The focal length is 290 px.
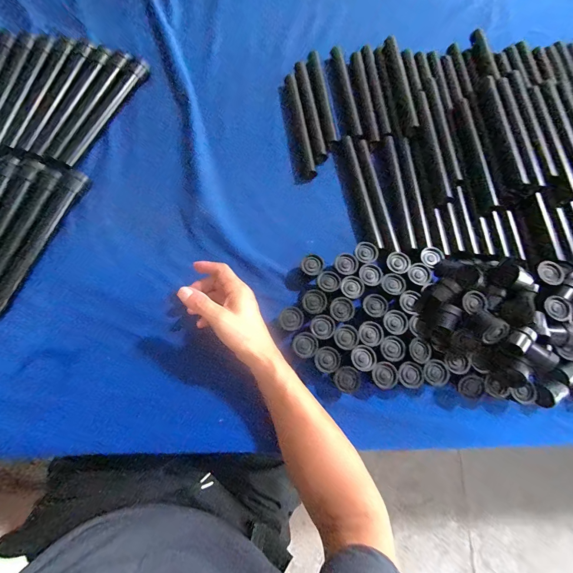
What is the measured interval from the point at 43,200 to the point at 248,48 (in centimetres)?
47.8

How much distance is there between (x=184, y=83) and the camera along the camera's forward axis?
0.54 meters

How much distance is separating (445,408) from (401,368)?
0.09m

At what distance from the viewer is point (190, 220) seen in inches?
19.16

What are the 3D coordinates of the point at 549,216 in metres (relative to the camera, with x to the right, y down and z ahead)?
(0.420, -0.112, 0.466)

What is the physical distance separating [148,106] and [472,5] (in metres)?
0.72

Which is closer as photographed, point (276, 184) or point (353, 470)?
point (353, 470)

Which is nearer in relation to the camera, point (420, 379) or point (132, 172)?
point (420, 379)

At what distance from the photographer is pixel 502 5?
627mm

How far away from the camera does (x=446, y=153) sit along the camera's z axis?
492 millimetres

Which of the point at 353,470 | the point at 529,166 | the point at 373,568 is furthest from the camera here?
the point at 529,166

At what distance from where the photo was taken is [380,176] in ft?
1.66

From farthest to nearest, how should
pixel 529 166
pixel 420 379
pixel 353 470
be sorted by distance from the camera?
pixel 529 166
pixel 420 379
pixel 353 470

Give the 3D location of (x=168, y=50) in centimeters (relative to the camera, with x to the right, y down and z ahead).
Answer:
(-23.0, -45.7, 56.5)

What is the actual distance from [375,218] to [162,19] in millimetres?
593

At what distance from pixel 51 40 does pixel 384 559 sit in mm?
941

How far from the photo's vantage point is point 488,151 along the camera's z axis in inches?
19.45

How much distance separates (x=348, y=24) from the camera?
61.1cm

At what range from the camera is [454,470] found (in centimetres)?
101.2

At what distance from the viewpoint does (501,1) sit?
63.2cm

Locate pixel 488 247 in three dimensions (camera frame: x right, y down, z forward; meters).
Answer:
(0.326, -0.064, 0.469)

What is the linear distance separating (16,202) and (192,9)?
20.86 inches

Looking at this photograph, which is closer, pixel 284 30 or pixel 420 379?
pixel 420 379
